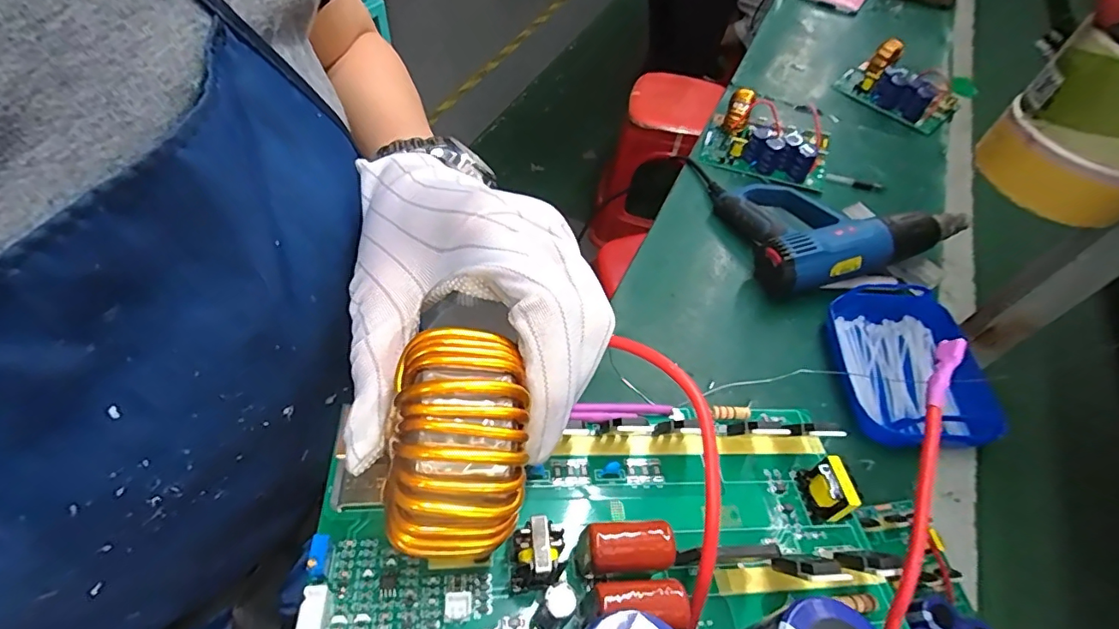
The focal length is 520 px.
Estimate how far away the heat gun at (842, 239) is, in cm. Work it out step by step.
Endpoints: (713, 193), (957, 231)
Real size ≈ 34.4 cm
Size in pixels = sqrt((957 - 713)^2 + (231 - 193)^2) = 247 px
Distance = focal length * real size / size in pixels = 520 * 34.4 / 247 = 72.4 cm
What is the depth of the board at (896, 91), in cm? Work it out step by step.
Endpoints: (864, 61), (943, 124)
Real size ≈ 19.1 cm
Size in pixels = sqrt((943 - 864)^2 + (124 - 61)^2) = 101 px
Distance = focal length * real size / size in pixels = 520 * 19.1 / 101 = 98.3 cm
